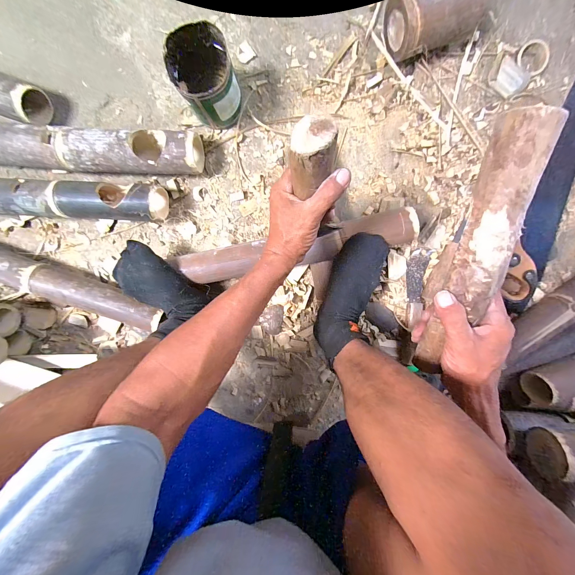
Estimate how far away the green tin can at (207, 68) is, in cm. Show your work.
Endpoints: (186, 23), (219, 129)
Actual span ≈ 19.0 cm
Apparent span = sqrt((219 - 186)^2 + (129 - 23)^2) = 111 px
Focal length ≈ 260 px
Distance from the camera = focal length * actual span / apparent span = 260 * 19.0 / 111 = 44.5 cm
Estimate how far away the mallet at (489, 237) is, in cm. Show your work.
Endpoints: (542, 104), (428, 368)
Actual span ≈ 30.5 cm
Apparent span = sqrt((542 - 428)^2 + (368 - 104)^2) = 288 px
Distance from the camera = focal length * actual span / apparent span = 260 * 30.5 / 288 = 27.5 cm
